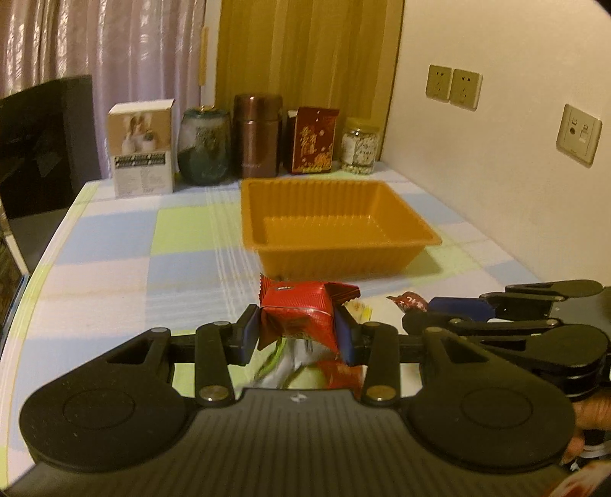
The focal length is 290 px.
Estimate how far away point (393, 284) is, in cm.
37.8
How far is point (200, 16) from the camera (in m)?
0.99
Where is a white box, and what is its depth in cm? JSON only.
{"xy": [138, 126], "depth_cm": 44.6}
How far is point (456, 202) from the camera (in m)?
0.60
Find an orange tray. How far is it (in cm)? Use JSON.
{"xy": [306, 228], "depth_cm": 48.2}
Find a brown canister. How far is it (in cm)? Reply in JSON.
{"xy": [257, 116], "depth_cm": 56.0}
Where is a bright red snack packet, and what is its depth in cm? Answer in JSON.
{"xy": [293, 309], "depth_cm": 14.0}
